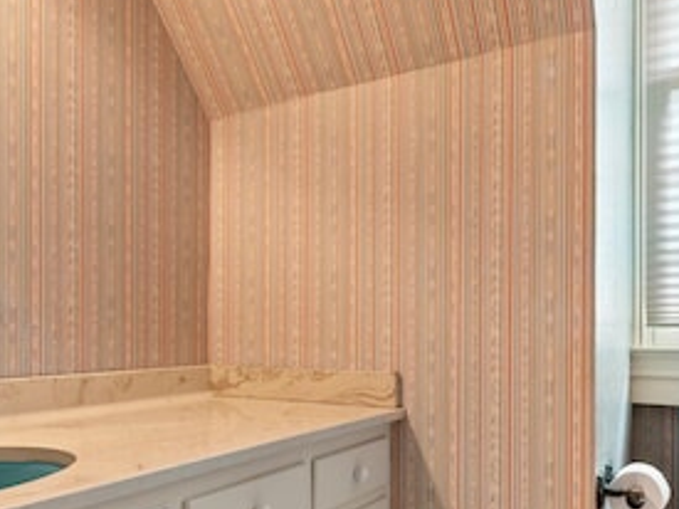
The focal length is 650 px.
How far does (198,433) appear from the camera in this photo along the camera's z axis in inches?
45.2

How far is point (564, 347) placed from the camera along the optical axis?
4.60 ft

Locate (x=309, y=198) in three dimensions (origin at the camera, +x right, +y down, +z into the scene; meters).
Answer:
(-0.09, -0.14, 1.74)

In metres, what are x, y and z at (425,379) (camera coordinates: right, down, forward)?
(0.20, 0.31, 1.55)

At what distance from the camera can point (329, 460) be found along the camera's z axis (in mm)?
1294

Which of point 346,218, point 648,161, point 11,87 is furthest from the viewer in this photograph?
point 648,161

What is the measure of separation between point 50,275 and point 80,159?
0.29 meters

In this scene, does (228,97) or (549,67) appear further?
(228,97)

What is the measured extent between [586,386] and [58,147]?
50.9 inches

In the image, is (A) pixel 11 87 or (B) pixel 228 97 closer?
(A) pixel 11 87

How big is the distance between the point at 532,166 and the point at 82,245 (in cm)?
105

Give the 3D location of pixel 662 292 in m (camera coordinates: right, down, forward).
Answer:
(1.03, 0.14, 2.16)

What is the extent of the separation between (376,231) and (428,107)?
31 centimetres

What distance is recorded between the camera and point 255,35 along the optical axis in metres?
1.75

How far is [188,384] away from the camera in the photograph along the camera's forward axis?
1765mm

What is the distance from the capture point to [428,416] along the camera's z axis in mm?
1534

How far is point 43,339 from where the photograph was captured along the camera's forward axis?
1424 millimetres

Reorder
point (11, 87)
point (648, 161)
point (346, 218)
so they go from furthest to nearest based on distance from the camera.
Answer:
point (648, 161)
point (346, 218)
point (11, 87)

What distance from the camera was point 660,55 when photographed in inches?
89.2

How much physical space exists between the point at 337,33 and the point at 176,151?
534 mm

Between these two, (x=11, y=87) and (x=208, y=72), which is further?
(x=208, y=72)

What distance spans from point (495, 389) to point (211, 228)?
933 millimetres

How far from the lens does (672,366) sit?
204 centimetres
